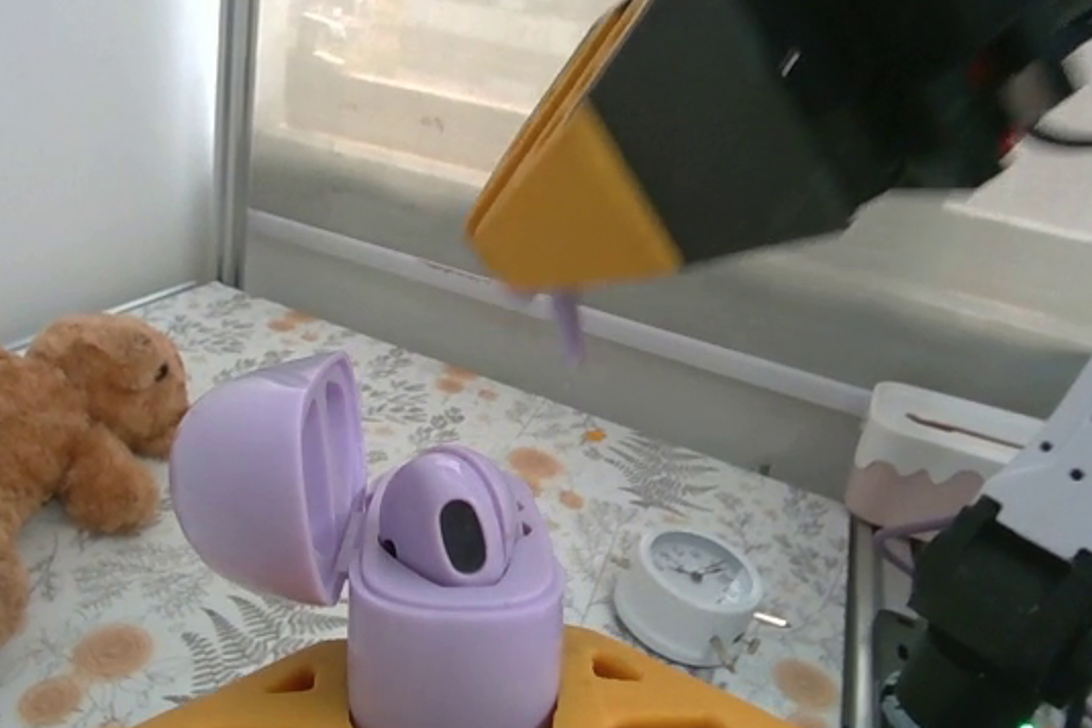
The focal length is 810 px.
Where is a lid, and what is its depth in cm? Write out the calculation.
Position in the image: (268, 453)
Endpoints: (256, 372), (281, 593)
Size in pixels = √((281 - 256)² + (593 - 372)²) = 222 px
Real size ≈ 2.1 cm
Distance = focal length × real size / size in pixels = 810 × 2.1 / 222 = 7.7 cm
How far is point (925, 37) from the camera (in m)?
0.134
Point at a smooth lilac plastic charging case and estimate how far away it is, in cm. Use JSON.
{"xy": [435, 545], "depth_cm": 7.0}
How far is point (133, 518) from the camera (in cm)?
51.4
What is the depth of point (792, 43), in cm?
14.5
